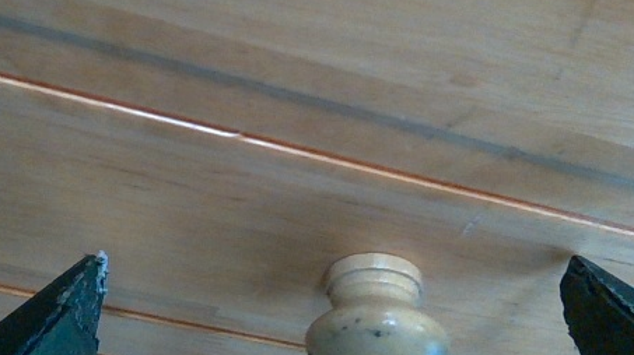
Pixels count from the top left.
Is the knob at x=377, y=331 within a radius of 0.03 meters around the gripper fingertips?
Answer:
yes
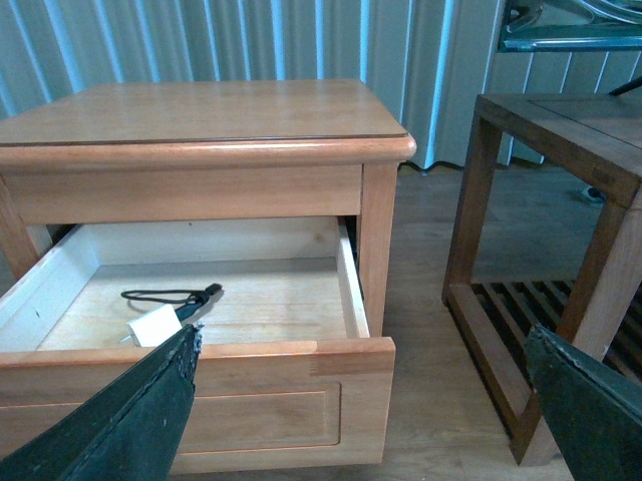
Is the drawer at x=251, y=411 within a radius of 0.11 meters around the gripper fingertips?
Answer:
no
